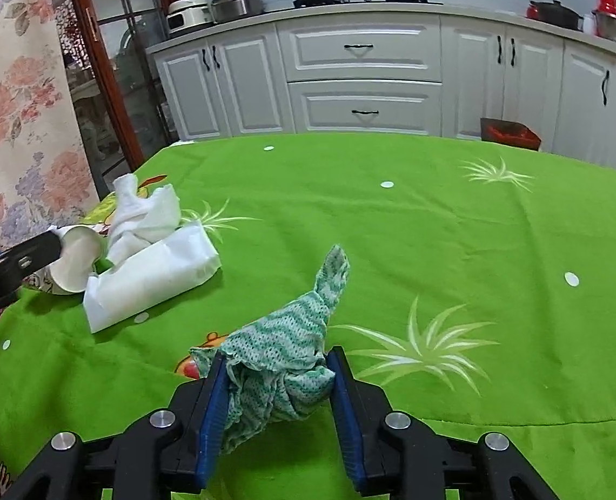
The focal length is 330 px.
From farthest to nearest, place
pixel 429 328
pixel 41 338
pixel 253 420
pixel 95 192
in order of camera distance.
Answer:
pixel 95 192
pixel 41 338
pixel 429 328
pixel 253 420

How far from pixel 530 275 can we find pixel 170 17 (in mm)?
2104

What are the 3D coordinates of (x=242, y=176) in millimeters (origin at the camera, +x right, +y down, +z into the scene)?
(-61, -70, 307)

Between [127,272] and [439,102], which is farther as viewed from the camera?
[439,102]

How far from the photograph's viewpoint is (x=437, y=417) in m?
0.12

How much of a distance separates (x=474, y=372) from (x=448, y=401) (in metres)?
0.02

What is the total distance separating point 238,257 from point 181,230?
0.136ft

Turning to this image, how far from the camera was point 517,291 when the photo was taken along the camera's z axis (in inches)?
6.42

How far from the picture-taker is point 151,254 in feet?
0.63

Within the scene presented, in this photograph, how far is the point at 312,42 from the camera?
4.353 ft

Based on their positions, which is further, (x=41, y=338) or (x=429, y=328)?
(x=41, y=338)

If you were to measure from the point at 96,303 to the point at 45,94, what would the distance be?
0.57 m

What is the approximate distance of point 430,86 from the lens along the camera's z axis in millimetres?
1303

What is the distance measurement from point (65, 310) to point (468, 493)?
26.1 centimetres

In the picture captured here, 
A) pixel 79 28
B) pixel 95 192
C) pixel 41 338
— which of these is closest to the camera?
pixel 41 338

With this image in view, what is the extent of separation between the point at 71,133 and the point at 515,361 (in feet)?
2.47

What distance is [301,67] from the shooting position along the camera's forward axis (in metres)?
1.42

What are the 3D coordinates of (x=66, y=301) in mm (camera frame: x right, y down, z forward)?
(-184, 37, 204)

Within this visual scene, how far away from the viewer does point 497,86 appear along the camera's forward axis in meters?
1.18

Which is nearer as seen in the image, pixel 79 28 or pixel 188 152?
pixel 188 152

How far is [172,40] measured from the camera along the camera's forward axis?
144.5 cm

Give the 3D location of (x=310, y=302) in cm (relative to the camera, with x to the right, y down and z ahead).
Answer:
(0.1, 1.8, 11.6)

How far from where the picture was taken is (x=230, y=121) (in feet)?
5.67
